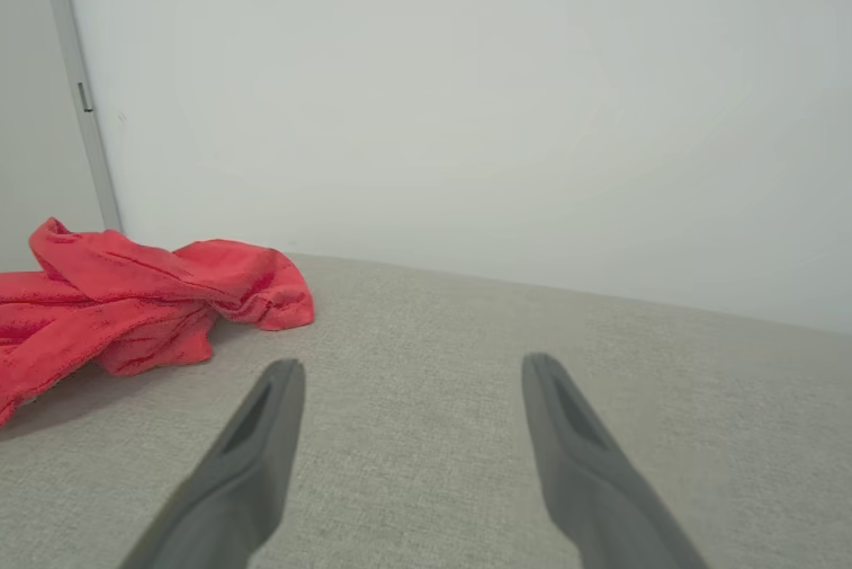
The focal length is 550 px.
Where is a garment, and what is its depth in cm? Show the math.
Pixel: (92, 311)
Opposite edges: (71, 231), (118, 375)
Apparent size = √((118 - 71)² + (375 - 231)²) = 151 px
Actual size ≈ 8.9 cm
Distance = focal length · actual size / apparent size = 550 · 8.9 / 151 = 32.4 cm
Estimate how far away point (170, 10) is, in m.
0.649
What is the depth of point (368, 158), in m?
0.676
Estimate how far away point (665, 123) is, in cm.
58.0
